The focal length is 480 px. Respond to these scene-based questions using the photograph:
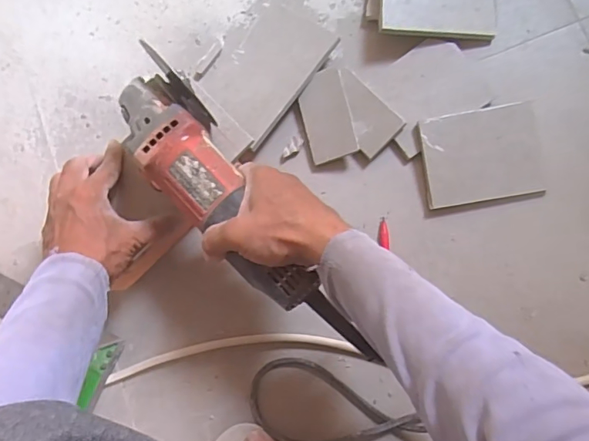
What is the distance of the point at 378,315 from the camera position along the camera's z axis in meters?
0.308

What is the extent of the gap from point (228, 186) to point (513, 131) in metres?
0.295

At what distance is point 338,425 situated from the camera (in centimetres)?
48.5

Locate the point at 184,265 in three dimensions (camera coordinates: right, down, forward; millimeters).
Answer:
(-122, 50, 535)

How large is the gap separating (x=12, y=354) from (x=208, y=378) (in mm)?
231

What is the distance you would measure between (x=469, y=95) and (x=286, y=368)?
0.343 meters

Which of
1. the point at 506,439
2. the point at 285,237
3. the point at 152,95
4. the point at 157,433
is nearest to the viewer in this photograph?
the point at 506,439

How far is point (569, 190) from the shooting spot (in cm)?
47.9

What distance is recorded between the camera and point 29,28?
1.925ft

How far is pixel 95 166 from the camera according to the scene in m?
0.478

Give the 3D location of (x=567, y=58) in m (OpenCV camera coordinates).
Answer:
(0.278, -0.166, 0.492)

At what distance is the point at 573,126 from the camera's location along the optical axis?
0.480 meters

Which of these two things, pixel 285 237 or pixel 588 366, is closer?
pixel 285 237

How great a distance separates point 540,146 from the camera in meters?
0.477

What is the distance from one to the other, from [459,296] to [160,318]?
0.322 meters

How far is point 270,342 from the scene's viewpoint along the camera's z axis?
1.689 feet

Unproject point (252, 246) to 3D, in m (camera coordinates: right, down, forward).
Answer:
(-0.031, 0.019, 0.357)

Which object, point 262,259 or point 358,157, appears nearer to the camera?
point 262,259

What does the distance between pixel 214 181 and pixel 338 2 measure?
276 mm

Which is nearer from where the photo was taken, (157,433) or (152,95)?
(152,95)

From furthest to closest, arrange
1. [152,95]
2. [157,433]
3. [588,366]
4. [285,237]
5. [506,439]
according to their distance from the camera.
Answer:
1. [157,433]
2. [588,366]
3. [152,95]
4. [285,237]
5. [506,439]

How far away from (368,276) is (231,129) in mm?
238

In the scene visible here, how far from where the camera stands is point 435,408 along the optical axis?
280 millimetres
